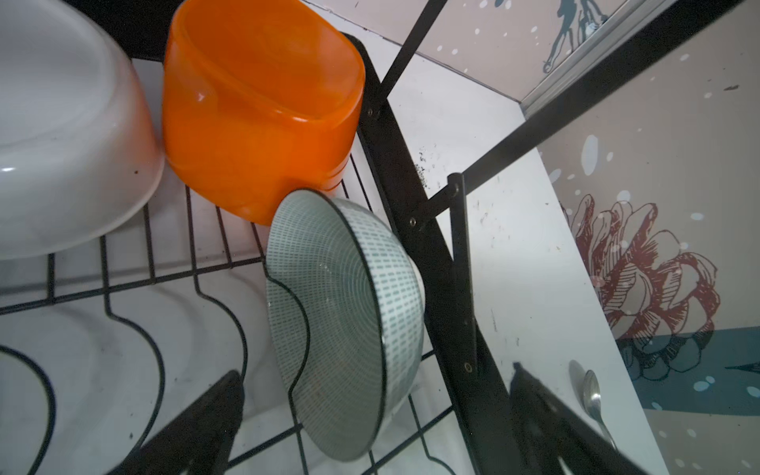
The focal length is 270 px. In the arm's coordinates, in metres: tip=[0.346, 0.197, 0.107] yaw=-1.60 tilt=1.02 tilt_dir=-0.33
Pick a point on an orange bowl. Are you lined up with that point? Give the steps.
Orange bowl: pixel (254, 115)
Going straight down, the gripper lands at: (375, 386)
Error right in the picture ≈ -0.059 m
Error up in the picture ≈ 0.097 m
Picture right, in the arm's axes = (cos(yaw), sin(yaw)) = (cos(-1.60), sin(-1.60)) = (-0.029, -1.000)
Picture up, in the arm's axes = (-sin(yaw), cos(yaw)) = (1.000, -0.029)
Move = error right · picture right + error up · picture up = -0.059 · (-0.029, -1.000) + 0.097 · (1.000, -0.029) = (0.099, 0.056) m
New position = tip + move = (0.346, 0.197) + (0.099, 0.056) = (0.445, 0.253) m
Distance to move = √(0.099² + 0.056²) = 0.114 m
Lined up (within 0.02 m)? 0.114 ≥ 0.02, so no
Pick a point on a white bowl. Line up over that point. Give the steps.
White bowl: pixel (61, 135)
Going straight down, the gripper lands at: (375, 386)
Error right in the picture ≈ -0.120 m
Error up in the picture ≈ 0.078 m
Picture right, in the arm's axes = (cos(yaw), sin(yaw)) = (cos(-1.60), sin(-1.60)) = (-0.029, -1.000)
Picture up, in the arm's axes = (-sin(yaw), cos(yaw)) = (1.000, -0.029)
Move = error right · picture right + error up · picture up = -0.120 · (-0.029, -1.000) + 0.078 · (1.000, -0.029) = (0.081, 0.118) m
New position = tip + move = (0.346, 0.197) + (0.081, 0.118) = (0.427, 0.315) m
Distance to move = √(0.081² + 0.118²) = 0.143 m
Lined up already (within 0.02 m)? 0.143 ≥ 0.02, so no
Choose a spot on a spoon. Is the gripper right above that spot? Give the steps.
Spoon: pixel (592, 399)
Going straight down, the gripper lands at: (375, 386)
Error right in the picture ≈ 0.292 m
Error up in the picture ≈ -0.014 m
Picture right, in the arm's axes = (cos(yaw), sin(yaw)) = (cos(-1.60), sin(-1.60)) = (-0.029, -1.000)
Picture up, in the arm's axes = (-sin(yaw), cos(yaw)) = (1.000, -0.029)
Move = error right · picture right + error up · picture up = 0.292 · (-0.029, -1.000) + (-0.014) · (1.000, -0.029) = (-0.022, -0.292) m
New position = tip + move = (0.346, 0.197) + (-0.022, -0.292) = (0.324, -0.095) m
Distance to move = √((-0.022)² + (-0.292)²) = 0.293 m
Lined up (within 0.02 m)? 0.293 ≥ 0.02, so no
